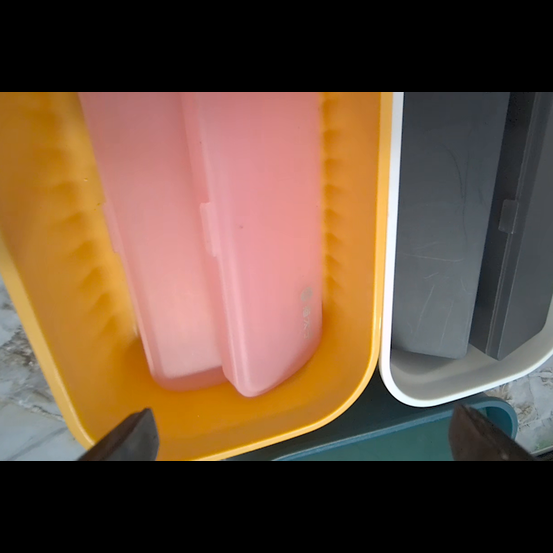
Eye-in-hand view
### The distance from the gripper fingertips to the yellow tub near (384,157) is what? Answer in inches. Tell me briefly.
Distance is 4.3 inches.

